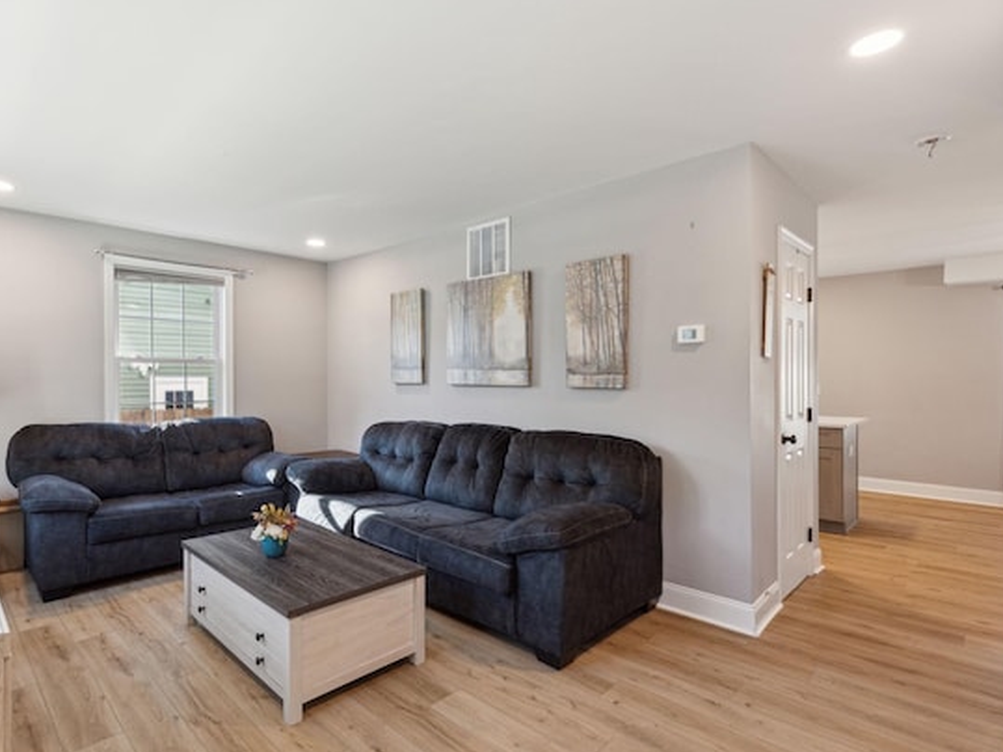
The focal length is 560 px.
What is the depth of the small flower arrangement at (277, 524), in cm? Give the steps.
Edge pixels: (253, 519), (296, 519)
Physical size ≈ 20.6 cm
Apparent size = 296 − 253 = 43 px
Distance = focal length × physical size ÷ apparent size = 560 × 20.6 ÷ 43 = 268.3 cm
